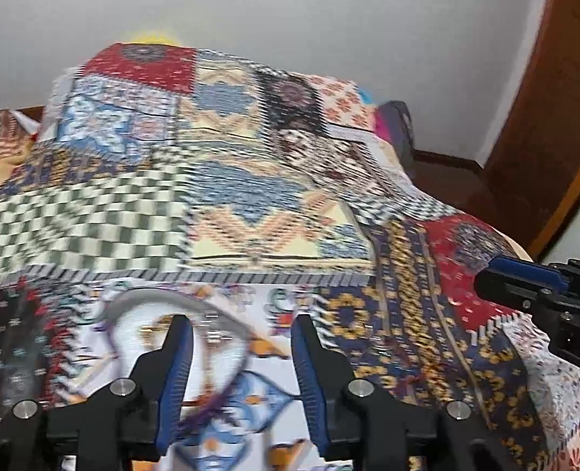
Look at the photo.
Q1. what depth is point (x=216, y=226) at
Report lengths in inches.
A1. Approx. 11.8in.

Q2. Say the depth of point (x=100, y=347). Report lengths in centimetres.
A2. Approx. 19.8cm.

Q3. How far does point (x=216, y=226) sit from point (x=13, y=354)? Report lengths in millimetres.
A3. Approx. 213mm.

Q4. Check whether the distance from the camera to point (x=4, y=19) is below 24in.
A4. No.

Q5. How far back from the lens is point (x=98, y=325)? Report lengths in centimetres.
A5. Approx. 20.8cm.

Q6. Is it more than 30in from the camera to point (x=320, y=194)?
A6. No.

